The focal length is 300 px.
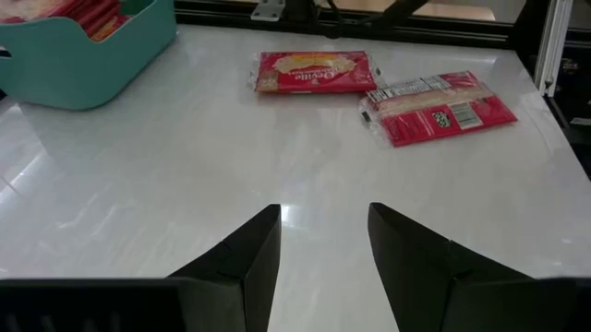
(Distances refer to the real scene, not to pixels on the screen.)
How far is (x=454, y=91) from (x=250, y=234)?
1.275ft

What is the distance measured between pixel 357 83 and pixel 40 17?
386 mm

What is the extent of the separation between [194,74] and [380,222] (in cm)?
41.8

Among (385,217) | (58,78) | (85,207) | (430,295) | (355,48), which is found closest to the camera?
(430,295)

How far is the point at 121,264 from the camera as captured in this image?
25.8cm

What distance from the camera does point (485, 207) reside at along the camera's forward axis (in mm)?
290

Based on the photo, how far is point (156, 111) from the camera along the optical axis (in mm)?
385

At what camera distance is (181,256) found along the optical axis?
0.859 feet

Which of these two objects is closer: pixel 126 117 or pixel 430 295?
pixel 430 295

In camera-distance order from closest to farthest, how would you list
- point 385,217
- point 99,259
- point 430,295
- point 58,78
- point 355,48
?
point 430,295 → point 385,217 → point 99,259 → point 58,78 → point 355,48

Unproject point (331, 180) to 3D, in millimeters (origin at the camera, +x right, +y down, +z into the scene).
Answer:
(35, 12, 313)

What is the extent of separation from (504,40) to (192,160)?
0.510 m

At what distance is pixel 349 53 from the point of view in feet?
1.457

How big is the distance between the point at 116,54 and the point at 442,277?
439 millimetres

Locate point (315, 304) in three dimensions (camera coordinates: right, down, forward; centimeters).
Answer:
(1.4, 10.7, 23.6)

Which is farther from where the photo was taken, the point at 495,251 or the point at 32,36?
the point at 32,36

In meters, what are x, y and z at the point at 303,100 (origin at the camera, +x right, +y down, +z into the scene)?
(0.007, -0.092, 0.398)

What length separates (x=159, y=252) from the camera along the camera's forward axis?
10.42 inches

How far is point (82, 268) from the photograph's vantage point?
0.836 feet

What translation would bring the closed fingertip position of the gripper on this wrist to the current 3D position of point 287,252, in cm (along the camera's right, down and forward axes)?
(-1.9, 5.4, 15.4)

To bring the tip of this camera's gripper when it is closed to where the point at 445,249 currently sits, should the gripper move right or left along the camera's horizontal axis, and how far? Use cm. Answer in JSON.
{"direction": "right", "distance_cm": 2.4}

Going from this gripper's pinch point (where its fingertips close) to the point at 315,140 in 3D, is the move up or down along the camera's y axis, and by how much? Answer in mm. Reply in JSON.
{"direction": "up", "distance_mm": 52}

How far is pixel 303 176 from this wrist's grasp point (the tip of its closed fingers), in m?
0.207

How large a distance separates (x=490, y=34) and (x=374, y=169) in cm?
36.3

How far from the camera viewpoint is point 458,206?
0.959ft

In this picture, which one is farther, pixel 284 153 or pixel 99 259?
pixel 284 153

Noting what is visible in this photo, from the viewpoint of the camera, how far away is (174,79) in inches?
16.86
